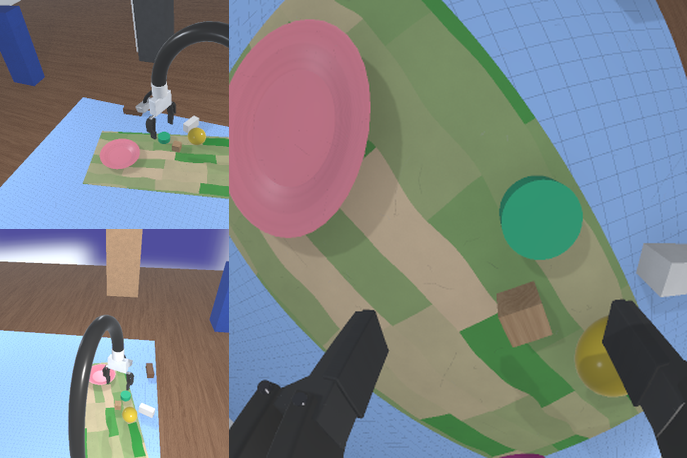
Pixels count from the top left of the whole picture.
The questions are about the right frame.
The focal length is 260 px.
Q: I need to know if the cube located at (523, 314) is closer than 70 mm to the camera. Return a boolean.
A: false
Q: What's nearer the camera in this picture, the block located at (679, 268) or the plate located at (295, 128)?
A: the block
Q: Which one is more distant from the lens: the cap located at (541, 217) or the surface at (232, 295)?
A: the surface at (232, 295)
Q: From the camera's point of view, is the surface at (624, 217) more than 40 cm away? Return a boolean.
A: false
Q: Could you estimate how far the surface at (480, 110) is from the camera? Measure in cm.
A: 15 cm
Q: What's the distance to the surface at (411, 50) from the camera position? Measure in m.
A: 0.14 m
